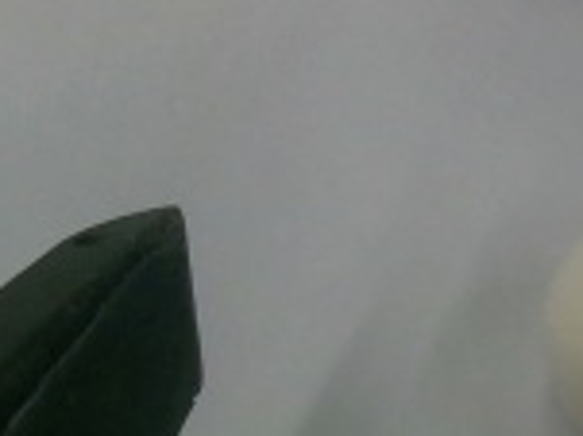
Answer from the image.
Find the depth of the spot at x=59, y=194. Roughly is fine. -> Roughly 17 centimeters.
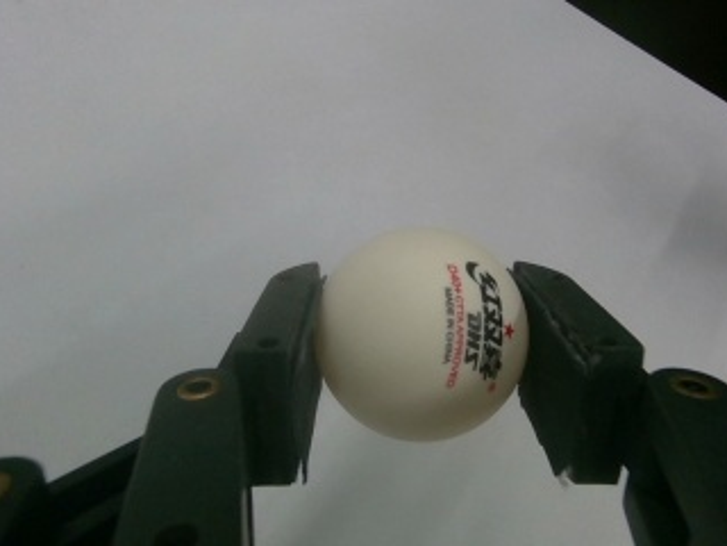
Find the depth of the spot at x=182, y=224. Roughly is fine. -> Roughly 21 centimeters.
